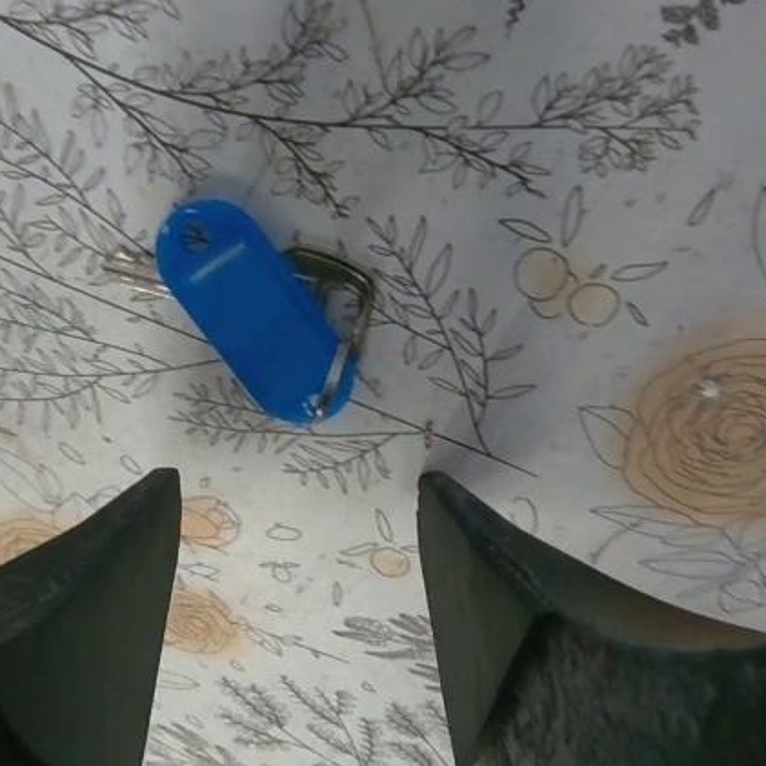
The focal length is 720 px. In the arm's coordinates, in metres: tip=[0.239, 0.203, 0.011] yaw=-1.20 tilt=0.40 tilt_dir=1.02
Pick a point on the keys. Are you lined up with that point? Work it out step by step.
Keys: at (253, 312)
Spot straight below the gripper: (306, 465)
Error right in the picture ≈ -0.009 m
Error up in the picture ≈ 0.039 m
Picture right, in the arm's axes = (cos(yaw), sin(yaw)) = (cos(-1.20), sin(-1.20)) = (0.362, -0.932)
Picture up, in the arm's axes = (-sin(yaw), cos(yaw)) = (0.932, 0.362)
Move = error right × picture right + error up × picture up = -0.009 × (0.362, -0.932) + 0.039 × (0.932, 0.362) = (0.033, 0.023) m
New position = tip + move = (0.239, 0.203) + (0.033, 0.023) = (0.272, 0.226) m
Distance to move = √(0.033² + 0.023²) = 0.040 m
Lined up (within 0.02 m)? 0.040 ≥ 0.02, so no
